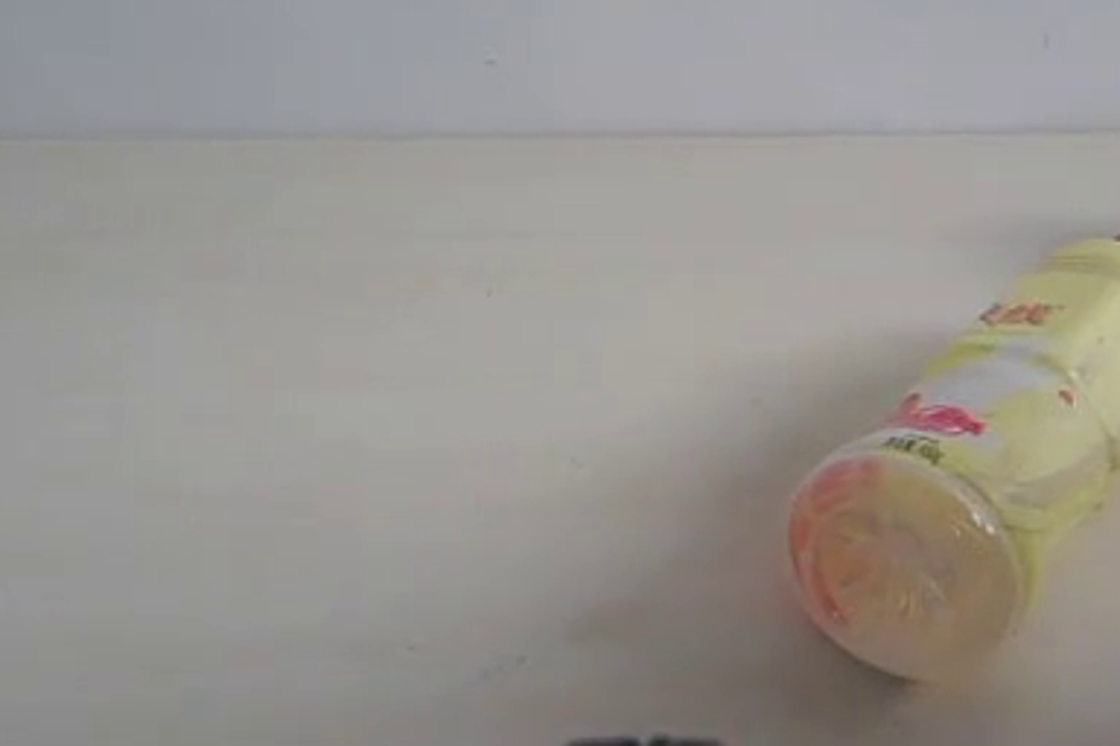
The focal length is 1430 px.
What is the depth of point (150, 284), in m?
0.54
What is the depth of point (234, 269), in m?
0.55
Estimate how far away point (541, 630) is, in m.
0.39
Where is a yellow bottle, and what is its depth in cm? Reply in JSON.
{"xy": [928, 523], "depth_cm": 32.5}
